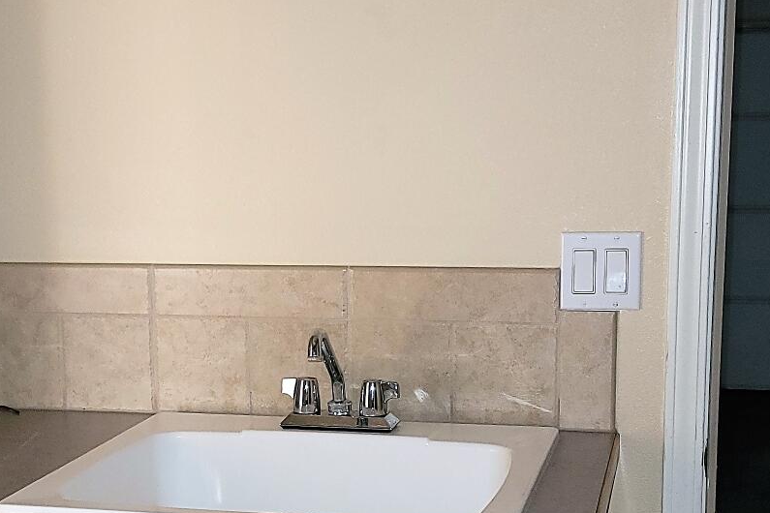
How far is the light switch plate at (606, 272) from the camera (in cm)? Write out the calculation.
Opposite edges: (560, 272), (641, 272)
True size ≈ 11.8 cm
Size in pixels = 641 − 560 = 81 px
Focal length ≈ 1400 px
Depth = focal length × true size ÷ size in pixels = 1400 × 11.8 ÷ 81 = 204.0 cm
